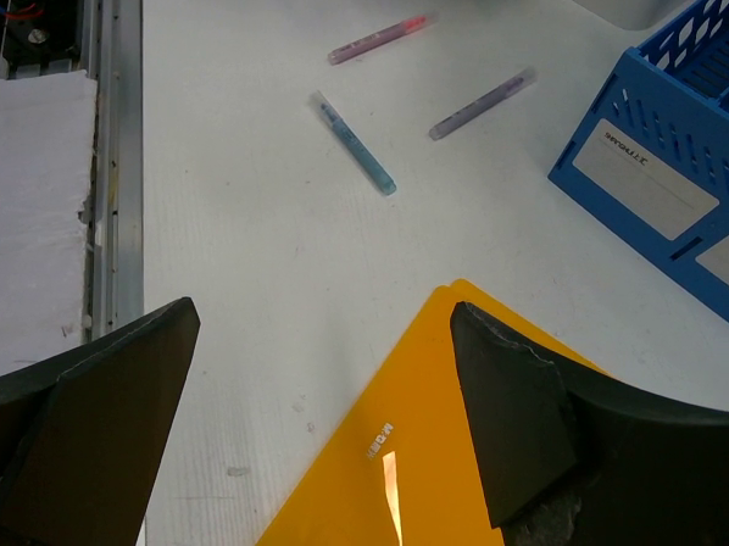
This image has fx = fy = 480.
With scissors working up from the picture's bottom, which of the yellow folder located at column 393, row 479 or the pink highlighter located at column 417, row 22 do they reach first?
(1) the yellow folder (2) the pink highlighter
1

If this image were rotated 180 degrees, which side of the gripper would the pink highlighter located at column 417, row 22 be on, right or left?
(1) right (2) left
2

Does reaching the yellow folder located at column 393, row 479 with the camera take a longer move than reaching the pink highlighter located at column 417, row 22?
(1) no (2) yes
1

